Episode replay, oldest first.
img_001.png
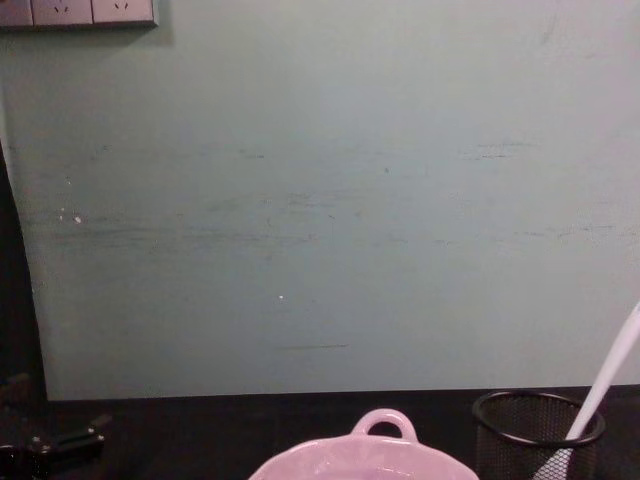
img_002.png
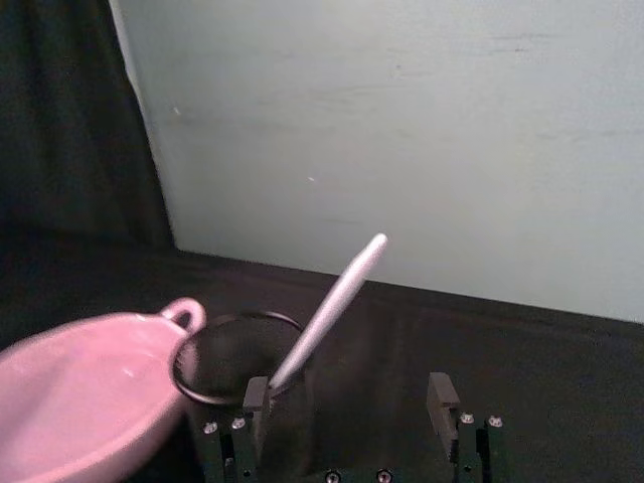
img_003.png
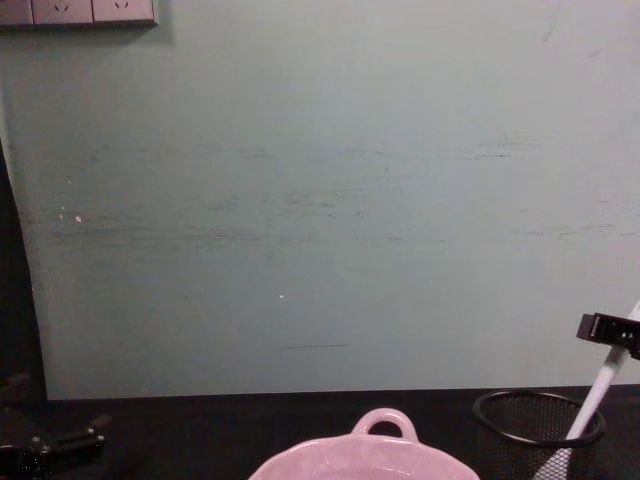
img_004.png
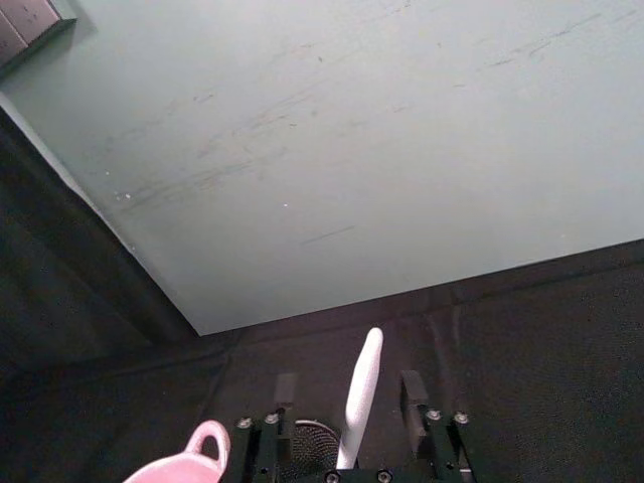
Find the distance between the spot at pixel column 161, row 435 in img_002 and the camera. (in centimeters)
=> About 27.2 centimeters.
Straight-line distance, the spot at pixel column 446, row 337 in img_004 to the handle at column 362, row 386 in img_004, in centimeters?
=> Looks like 24.2 centimeters.
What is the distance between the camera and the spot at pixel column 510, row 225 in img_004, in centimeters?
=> Looks like 71.0 centimeters.
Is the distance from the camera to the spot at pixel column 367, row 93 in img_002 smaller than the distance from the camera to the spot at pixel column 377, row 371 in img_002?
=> No
